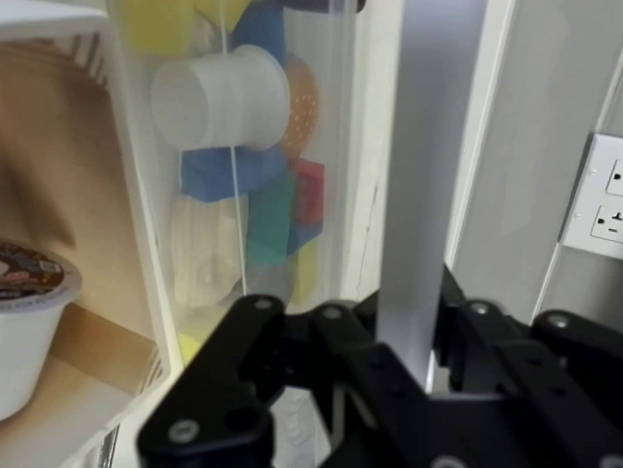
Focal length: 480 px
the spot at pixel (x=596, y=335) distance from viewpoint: 11.2 centimeters
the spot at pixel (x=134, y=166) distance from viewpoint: 14.5 centimeters
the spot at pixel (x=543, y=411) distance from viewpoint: 8.2 centimeters
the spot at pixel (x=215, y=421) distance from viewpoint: 8.8 centimeters
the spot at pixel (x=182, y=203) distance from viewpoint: 24.6 centimeters
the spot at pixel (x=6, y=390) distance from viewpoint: 15.1 centimeters
